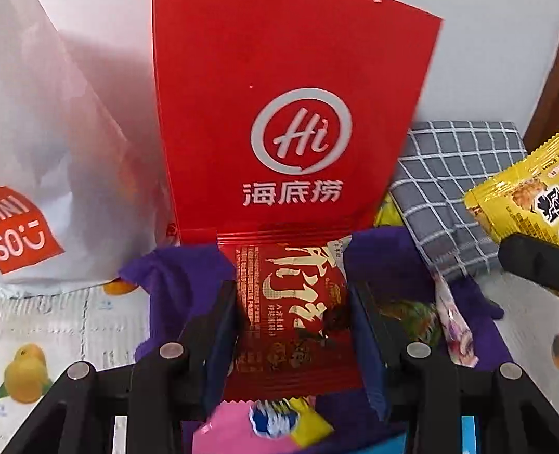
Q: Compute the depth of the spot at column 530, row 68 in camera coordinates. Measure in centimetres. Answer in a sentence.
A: Measured from the camera, the spot at column 530, row 68 is 40.6 cm away.
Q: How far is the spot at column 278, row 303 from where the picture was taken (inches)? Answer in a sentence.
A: The camera is separated from the spot at column 278, row 303 by 4.1 in.
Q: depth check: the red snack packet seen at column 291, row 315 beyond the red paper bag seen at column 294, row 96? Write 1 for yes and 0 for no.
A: 0
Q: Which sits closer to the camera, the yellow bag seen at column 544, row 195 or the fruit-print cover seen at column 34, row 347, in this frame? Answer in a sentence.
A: Weighing the yellow bag seen at column 544, row 195 against the fruit-print cover seen at column 34, row 347 for camera distance, the nearer is the yellow bag.
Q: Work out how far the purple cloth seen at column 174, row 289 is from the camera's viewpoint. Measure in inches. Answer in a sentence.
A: Seen from the camera, the purple cloth seen at column 174, row 289 lies at a depth of 11.4 in.
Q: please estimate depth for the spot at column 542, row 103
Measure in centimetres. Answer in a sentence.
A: From the lens, the spot at column 542, row 103 is about 46.1 cm away.
